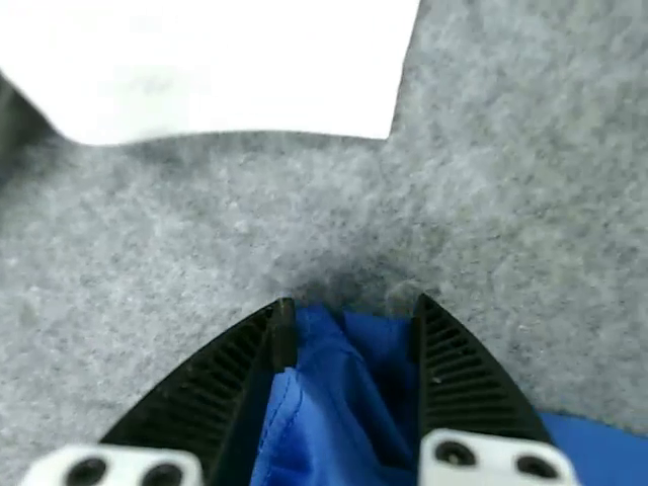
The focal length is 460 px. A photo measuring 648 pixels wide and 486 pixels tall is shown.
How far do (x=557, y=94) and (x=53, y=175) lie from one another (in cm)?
12.2

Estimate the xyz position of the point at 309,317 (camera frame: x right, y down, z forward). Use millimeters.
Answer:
(-1, 22, 127)

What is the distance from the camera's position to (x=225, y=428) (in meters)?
0.08

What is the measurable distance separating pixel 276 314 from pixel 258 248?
0.02 m

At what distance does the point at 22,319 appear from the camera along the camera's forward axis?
5.22 inches

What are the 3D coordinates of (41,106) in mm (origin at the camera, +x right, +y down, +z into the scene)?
(-44, -21, 75)

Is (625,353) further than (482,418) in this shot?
Yes

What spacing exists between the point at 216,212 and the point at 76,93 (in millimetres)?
48

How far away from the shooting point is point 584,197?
0.12 m

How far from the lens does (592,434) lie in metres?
0.14

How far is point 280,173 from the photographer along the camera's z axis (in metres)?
0.11

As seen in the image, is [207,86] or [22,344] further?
[22,344]

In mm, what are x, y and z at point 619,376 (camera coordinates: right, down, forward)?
(95, 43, 142)

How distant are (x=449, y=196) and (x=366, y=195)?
0.83 inches

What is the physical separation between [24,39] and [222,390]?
0.07 meters

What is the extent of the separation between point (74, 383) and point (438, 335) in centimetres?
11.0

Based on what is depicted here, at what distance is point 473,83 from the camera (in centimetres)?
10.6

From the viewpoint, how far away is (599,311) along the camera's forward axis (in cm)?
13.2

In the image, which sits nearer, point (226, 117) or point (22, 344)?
point (226, 117)

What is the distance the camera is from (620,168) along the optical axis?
11.5cm

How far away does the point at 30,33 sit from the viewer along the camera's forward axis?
70mm
